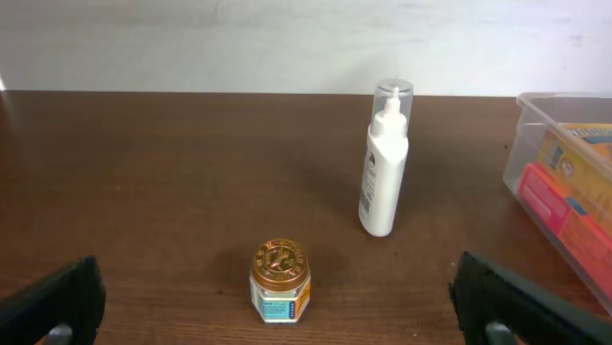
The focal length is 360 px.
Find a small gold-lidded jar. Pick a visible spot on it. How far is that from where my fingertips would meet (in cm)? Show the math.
Where the fingertips would meet: pixel (280, 273), depth ≈ 9.5 cm
Small gold-lidded jar: pixel (279, 278), depth ≈ 24.7 cm
Ahead = object depth - fingertip depth = 24.7 - 9.5 = 15.2 cm
Right of the fingertips ≈ -0.2 cm
Down from the fingertips ≈ 5.7 cm
Straight-line distance = sqrt(ahead^2 + right^2 + down^2) = sqrt(15.2^2 + (-0.2)^2 + 5.7^2) = 16.2 cm
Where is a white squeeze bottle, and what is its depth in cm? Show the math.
Location: (388, 145)
Opposite edges: (365, 159), (404, 164)
Span in the image = sqrt((404 - 365)^2 + (164 - 159)^2) = 39 px
True span ≈ 3.2 cm
Distance = focal length * true span / span in the image = 360 * 3.2 / 39 = 29.5 cm
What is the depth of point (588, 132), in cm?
33.3
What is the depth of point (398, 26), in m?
0.57
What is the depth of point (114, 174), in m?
0.43
